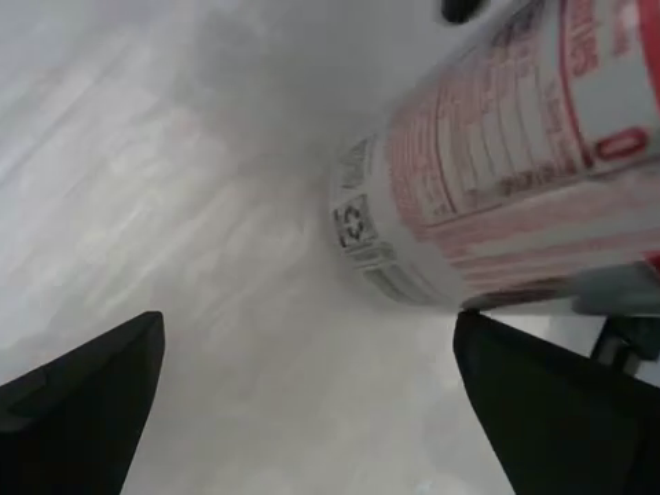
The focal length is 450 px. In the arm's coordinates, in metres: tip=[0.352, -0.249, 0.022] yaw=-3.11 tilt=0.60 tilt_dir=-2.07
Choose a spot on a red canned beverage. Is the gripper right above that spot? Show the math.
Red canned beverage: at (514, 200)
Where the gripper would land: (265, 328)
Error right in the picture ~ 0.019 m
Error up in the picture ~ 0.022 m
Picture right, in the arm's axes = (cos(yaw), sin(yaw)) = (cos(-3.11), sin(-3.11)) = (-1.000, -0.032)
Picture up, in the arm's axes = (-sin(yaw), cos(yaw)) = (0.032, -1.000)
Move = error right * picture right + error up * picture up = 0.019 * (-1.000, -0.032) + 0.022 * (0.032, -1.000) = (-0.018, -0.023) m
New position = tip + move = (0.352, -0.249) + (-0.018, -0.023) = (0.334, -0.272) m
Distance to move = sqrt((-0.018)**2 + (-0.023)**2) = 0.029 m
Lined up (within 0.02 m)? 0.029 >= 0.02, so no
